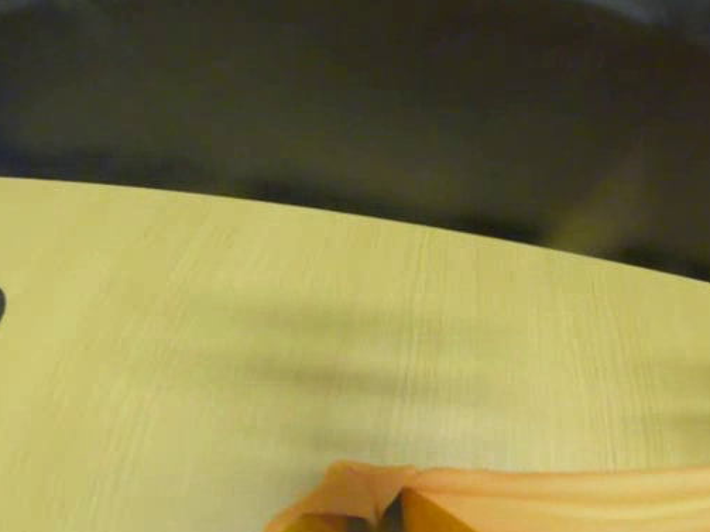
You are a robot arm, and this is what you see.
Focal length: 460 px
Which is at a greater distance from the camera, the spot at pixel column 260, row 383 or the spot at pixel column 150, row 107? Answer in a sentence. I'd go with the spot at pixel column 150, row 107.
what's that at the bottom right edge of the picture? some orange, fabric-like material
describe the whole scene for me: a light, yellowish wood-grain tabletop fills most of the view, with soft shadows across it. beyond its gently curved edge it's dark and blurry. something orange that looks like soft fabric pokes in along the bottom, and a bit of something dark shows at the left edge.
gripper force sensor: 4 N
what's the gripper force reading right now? the gripper force sensor reads 4 N.
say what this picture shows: a close view of a pale wooden tabletop with a dark area beyond its edge and something orange and cloth-like at the bottom.
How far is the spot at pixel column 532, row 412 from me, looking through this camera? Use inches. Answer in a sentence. It's roughly 8.3in from the lens.
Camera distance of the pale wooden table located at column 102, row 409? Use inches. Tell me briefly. About 8.0in.
